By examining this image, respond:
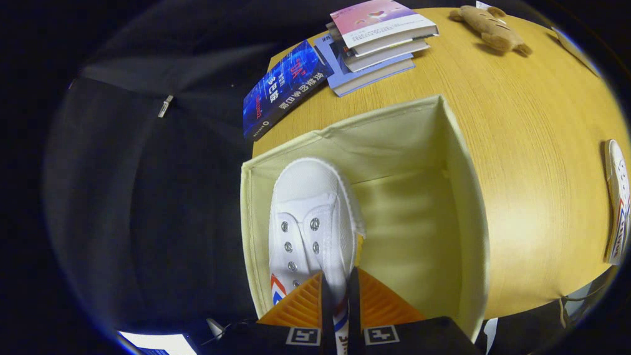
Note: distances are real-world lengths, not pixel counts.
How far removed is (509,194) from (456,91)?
200 mm

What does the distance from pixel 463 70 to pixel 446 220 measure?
292 mm

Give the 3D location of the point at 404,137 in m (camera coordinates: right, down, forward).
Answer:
(0.078, -0.042, 0.167)

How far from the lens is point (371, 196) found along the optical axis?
290mm

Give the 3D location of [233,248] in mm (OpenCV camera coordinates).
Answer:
(-359, 335, 775)

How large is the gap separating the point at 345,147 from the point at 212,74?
83.4cm

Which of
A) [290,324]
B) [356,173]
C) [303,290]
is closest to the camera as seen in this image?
[290,324]

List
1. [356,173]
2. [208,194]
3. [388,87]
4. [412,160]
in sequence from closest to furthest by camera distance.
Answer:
[412,160], [356,173], [388,87], [208,194]

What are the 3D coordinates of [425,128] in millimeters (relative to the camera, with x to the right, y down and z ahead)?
(90, -49, 150)

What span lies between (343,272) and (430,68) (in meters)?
0.382

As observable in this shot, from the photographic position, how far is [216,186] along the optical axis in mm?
799

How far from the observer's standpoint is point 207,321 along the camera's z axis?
562mm

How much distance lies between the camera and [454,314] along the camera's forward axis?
17.2cm

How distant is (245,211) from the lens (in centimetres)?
20.4

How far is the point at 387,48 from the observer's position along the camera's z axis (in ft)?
0.874

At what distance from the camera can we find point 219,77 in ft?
2.325

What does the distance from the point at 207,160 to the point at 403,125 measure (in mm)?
837

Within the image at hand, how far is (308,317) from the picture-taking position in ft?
0.263

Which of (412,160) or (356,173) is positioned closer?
(412,160)

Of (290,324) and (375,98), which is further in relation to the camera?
(375,98)

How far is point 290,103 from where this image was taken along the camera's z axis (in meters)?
0.414

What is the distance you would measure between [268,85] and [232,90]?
47.0 cm

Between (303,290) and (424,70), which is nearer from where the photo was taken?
(303,290)
